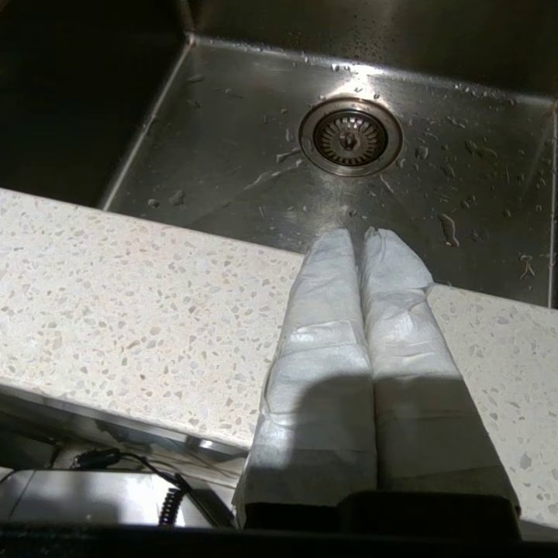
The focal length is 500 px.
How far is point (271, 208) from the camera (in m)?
0.535
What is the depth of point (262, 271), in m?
0.241
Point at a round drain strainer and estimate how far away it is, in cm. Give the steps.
Location: (350, 130)
Edges: (300, 137), (400, 137)
Size in pixels = 400 - 300 = 100 px
Physical size ≈ 11.5 cm
Depth = focal length × physical size / size in pixels = 500 × 11.5 / 100 = 57.5 cm
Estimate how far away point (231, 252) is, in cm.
24.4
